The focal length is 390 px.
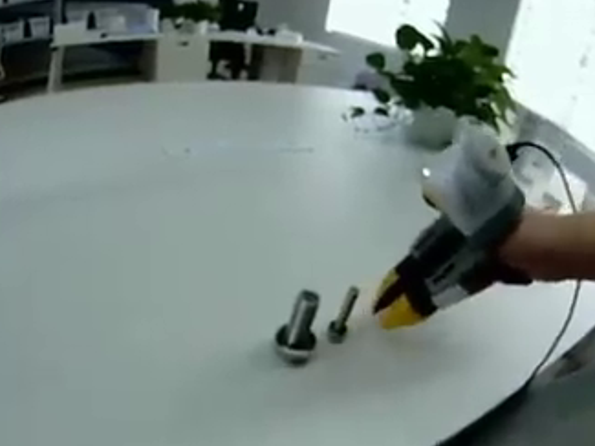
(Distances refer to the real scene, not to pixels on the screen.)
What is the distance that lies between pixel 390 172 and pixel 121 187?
514 millimetres

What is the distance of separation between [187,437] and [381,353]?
0.20 metres

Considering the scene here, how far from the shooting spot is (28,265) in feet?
1.15

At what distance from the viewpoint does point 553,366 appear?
41.1cm

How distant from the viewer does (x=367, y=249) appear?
0.51 m

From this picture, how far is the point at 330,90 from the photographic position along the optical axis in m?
1.41

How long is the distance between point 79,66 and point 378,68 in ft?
15.02

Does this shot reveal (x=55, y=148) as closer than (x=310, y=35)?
Yes

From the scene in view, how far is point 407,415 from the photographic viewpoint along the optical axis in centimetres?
30.1

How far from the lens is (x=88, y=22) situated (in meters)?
3.96

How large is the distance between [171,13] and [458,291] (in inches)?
136.10

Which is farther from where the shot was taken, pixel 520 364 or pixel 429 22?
pixel 429 22

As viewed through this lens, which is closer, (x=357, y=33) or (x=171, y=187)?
(x=171, y=187)

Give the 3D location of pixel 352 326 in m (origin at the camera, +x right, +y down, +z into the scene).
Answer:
(0.057, 0.102, 0.380)

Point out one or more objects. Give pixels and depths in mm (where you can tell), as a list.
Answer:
- stud (299, 324): 310 mm
- cable (573, 304)
- potted plant (445, 72): 923 mm

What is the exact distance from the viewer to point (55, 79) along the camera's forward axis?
2733 mm

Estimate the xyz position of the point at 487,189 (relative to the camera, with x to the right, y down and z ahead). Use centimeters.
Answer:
(14.5, -3.3, 27.1)

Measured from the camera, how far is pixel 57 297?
323 millimetres
